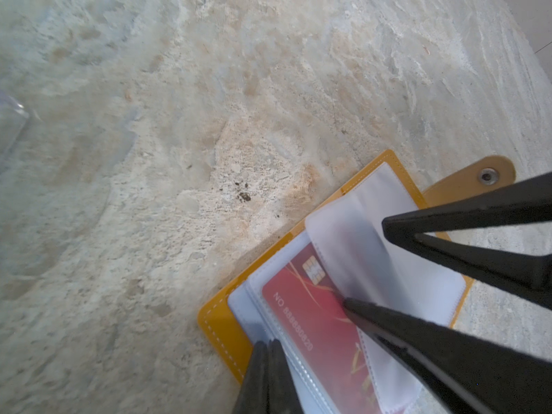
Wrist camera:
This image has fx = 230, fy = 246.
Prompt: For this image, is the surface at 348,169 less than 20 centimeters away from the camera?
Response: Yep

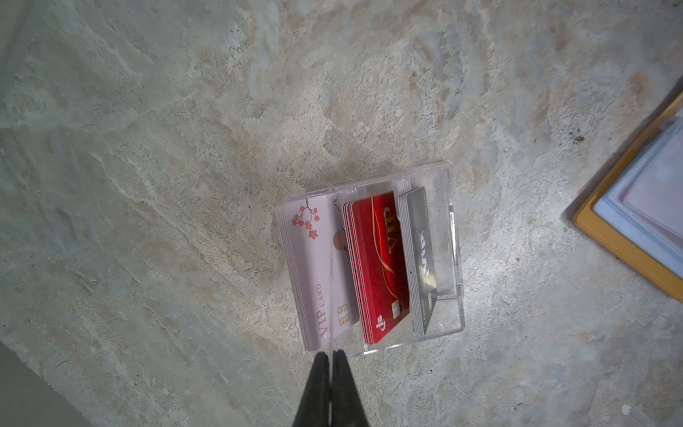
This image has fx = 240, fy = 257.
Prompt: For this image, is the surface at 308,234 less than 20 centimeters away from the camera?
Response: Yep

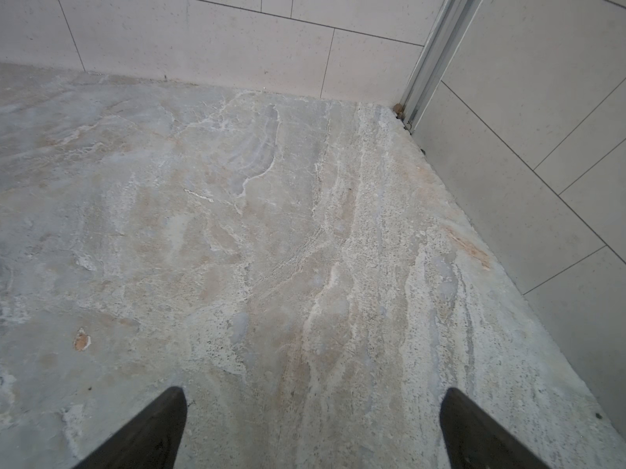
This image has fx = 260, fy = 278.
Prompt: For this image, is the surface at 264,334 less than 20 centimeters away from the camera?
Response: Yep

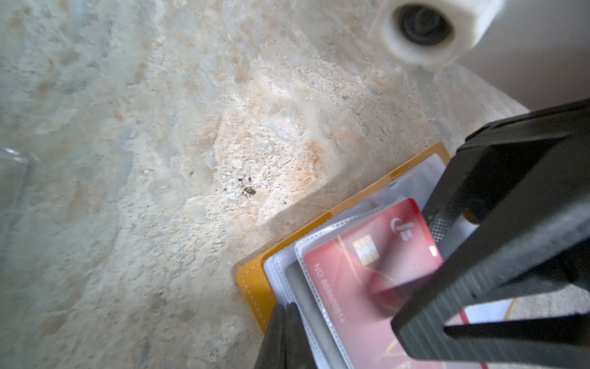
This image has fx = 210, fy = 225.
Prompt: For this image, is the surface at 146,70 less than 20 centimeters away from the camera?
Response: Yep

